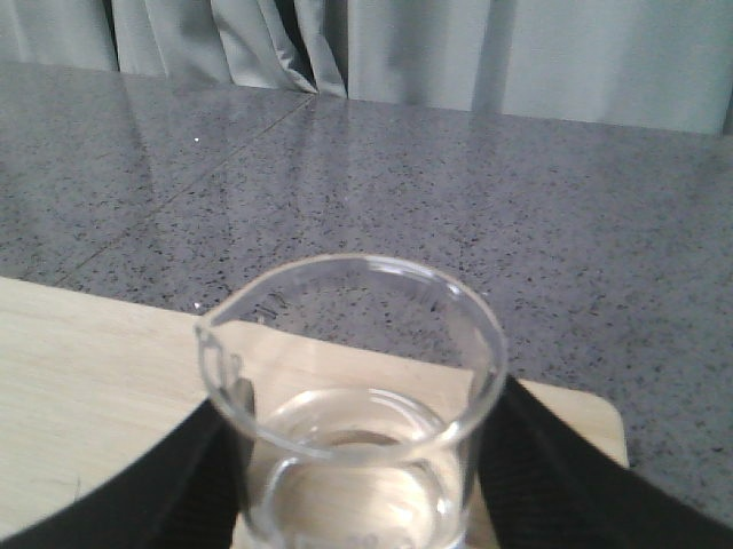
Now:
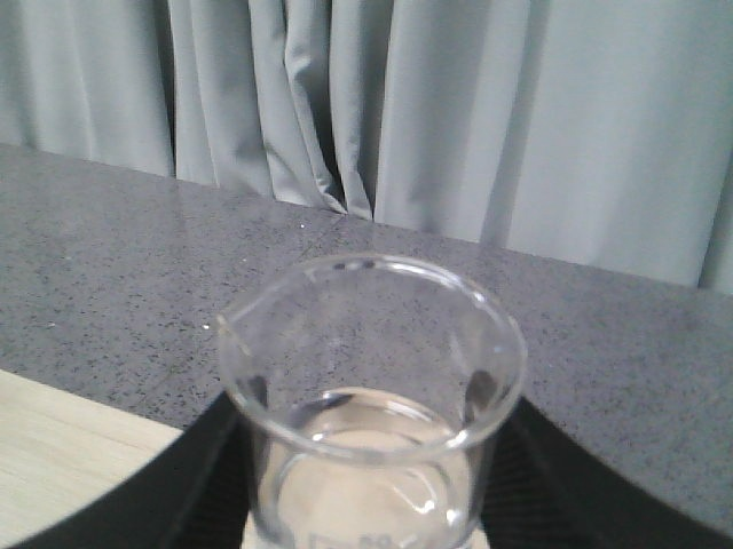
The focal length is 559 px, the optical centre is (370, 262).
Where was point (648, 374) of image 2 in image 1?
[679, 215]
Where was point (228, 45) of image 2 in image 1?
out of view
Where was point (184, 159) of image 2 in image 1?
[126, 48]
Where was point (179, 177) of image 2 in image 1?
[123, 70]
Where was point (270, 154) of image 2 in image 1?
[224, 32]
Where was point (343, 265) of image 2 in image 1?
moved
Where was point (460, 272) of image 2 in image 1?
[451, 137]
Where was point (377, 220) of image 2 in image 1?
[352, 95]
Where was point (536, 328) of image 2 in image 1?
[543, 181]
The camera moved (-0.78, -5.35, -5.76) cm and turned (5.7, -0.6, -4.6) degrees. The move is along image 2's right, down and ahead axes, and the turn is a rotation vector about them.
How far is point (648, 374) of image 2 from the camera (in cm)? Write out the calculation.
Match in image 1: (679, 215)
Lens distortion: small
Corrected for the turn = (679, 215) rotated by (-5.7, 0.6, 4.6) degrees = (687, 296)
Shift in y = 296 - 374 = -78 px
Pixels from centre = 296 - 262 = 34 px
Depth = (focal length · move down - pixels from centre · move ahead) / shift = (559 · (-5.35) - 34 · (-5.76)) / (-78) = (-2990.65 - (-195.84)) / (-78) = -2794.81 / (-78) = 35.8 cm
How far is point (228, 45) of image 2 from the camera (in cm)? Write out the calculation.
Match in image 1: out of view, so can't triangulate
Depth ≈ 52.8 cm
